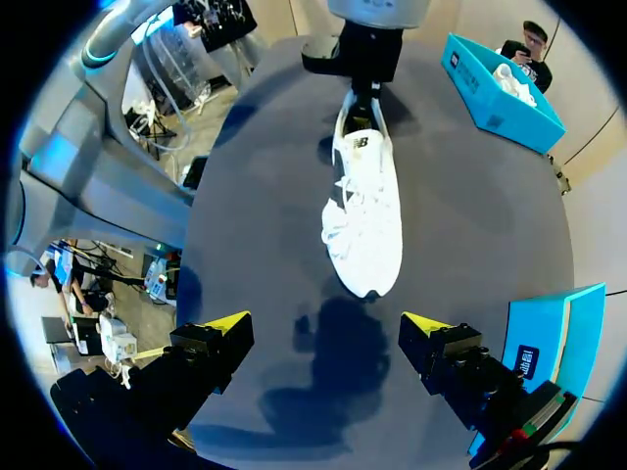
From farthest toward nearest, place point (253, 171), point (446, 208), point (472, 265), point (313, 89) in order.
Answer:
point (313, 89) > point (253, 171) > point (446, 208) > point (472, 265)

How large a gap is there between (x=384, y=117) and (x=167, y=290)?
111.2 centimetres

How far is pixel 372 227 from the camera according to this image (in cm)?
24.5

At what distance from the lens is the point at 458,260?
0.961ft

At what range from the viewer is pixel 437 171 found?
1.094 feet

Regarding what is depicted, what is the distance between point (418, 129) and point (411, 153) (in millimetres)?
75

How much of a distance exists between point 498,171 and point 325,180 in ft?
1.270

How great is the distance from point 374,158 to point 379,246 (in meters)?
0.121

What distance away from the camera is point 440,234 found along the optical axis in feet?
1.007

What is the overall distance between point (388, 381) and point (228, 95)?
98.46 inches

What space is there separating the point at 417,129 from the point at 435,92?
193 mm

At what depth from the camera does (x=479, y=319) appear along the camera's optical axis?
0.865 feet

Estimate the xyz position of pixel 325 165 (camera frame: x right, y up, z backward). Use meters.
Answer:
(-0.002, 0.136, -0.357)

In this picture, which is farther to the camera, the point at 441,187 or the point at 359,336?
the point at 441,187

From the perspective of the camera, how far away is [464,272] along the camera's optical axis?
0.287 meters

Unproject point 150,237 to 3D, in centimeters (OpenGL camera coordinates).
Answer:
(-62.5, 1.3, -53.2)

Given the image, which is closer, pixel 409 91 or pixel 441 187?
pixel 441 187

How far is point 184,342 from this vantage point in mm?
65

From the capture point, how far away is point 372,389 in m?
0.259

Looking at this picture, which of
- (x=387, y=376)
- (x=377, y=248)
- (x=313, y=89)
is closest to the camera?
(x=377, y=248)

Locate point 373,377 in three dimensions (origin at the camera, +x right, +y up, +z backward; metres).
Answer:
(0.073, -0.213, -0.265)

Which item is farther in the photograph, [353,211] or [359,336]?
[359,336]

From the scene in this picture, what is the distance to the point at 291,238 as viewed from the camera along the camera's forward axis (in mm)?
331
